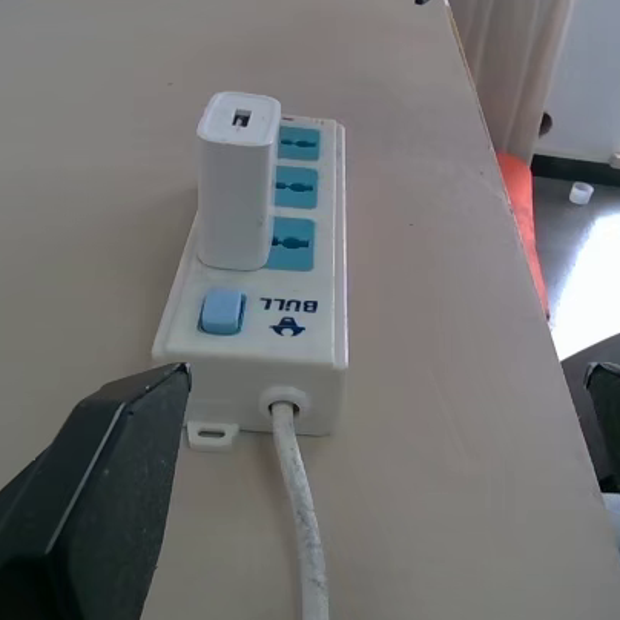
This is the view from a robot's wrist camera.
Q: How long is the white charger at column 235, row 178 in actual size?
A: 58 millimeters
